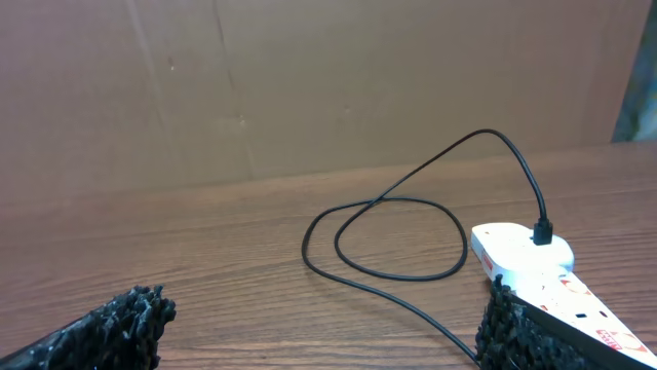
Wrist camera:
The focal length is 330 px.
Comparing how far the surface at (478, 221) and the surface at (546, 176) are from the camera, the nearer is the surface at (478, 221).
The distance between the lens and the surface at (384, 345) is 11 inches.
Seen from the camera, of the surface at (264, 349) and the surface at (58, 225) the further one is the surface at (58, 225).
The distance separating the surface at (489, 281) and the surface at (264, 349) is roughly 9 inches.
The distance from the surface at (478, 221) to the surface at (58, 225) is 27 inches.
